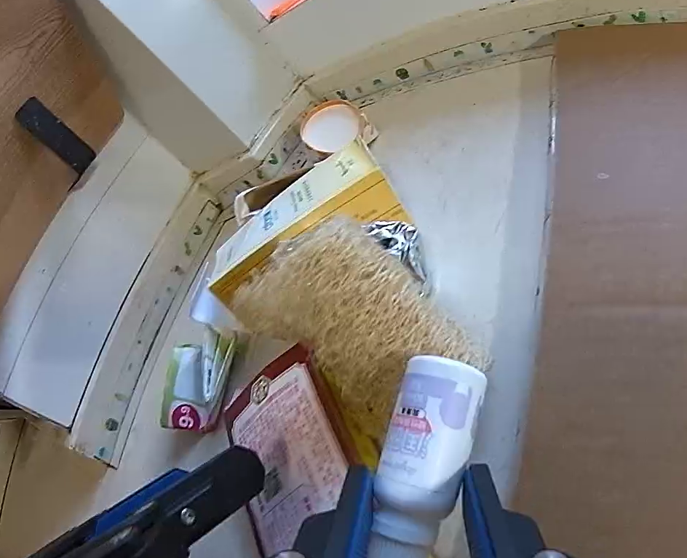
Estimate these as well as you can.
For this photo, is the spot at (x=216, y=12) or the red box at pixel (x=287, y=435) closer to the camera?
The red box at pixel (x=287, y=435)

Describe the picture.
A gripper holds a white bottle above a pale surface with a tan loofah, a yellow and white box, a dark red and pink package and other small items, next to a brown cardboard-like panel.

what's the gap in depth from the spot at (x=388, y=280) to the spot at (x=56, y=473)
~260 millimetres

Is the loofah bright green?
No, the loofah is tan.

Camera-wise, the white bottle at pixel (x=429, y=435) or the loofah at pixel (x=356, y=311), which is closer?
The white bottle

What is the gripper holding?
It is holding a white bottle with a purple and red printed design.

